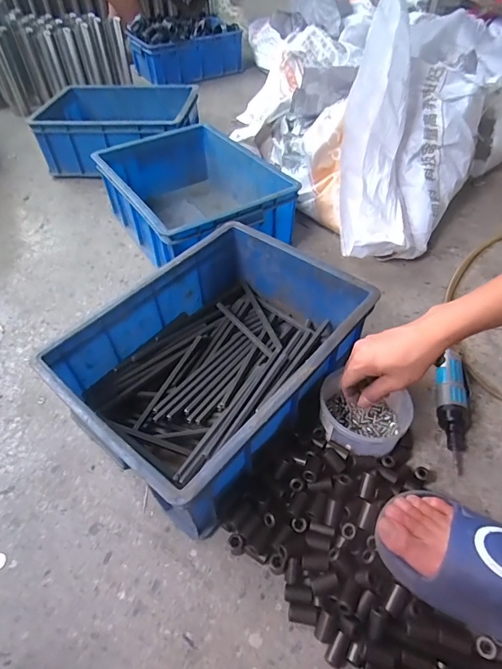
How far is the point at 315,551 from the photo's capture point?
0.46 meters

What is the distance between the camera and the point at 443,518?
0.46 metres

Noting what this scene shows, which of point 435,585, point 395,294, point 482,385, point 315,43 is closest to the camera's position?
point 435,585

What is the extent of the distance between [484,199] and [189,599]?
1.09 meters

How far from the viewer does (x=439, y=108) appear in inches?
34.05

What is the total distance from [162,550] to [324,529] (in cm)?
20.1

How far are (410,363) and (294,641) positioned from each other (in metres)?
0.33

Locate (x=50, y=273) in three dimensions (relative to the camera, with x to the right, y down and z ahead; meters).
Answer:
(-0.433, -0.132, 0.863)

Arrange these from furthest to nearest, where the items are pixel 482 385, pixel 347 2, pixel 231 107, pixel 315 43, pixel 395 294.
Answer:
pixel 347 2, pixel 231 107, pixel 315 43, pixel 395 294, pixel 482 385

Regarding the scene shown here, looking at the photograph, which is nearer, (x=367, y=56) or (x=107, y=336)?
(x=107, y=336)

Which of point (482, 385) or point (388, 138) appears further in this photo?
point (388, 138)

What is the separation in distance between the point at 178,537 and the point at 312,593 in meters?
0.17

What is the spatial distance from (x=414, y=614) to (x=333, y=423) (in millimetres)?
214

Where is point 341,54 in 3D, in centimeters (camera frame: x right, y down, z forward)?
(21.8, -67.5, 97.4)

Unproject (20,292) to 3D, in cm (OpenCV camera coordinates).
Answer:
(-48.1, -8.7, 83.3)

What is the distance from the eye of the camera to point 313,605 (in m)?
0.45

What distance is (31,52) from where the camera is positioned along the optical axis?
1.38 m

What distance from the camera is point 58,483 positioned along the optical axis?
55.6 centimetres

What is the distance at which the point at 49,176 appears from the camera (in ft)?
3.73

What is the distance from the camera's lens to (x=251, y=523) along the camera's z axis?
48.4 centimetres

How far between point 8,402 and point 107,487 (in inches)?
9.61

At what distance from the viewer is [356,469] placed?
52.2cm
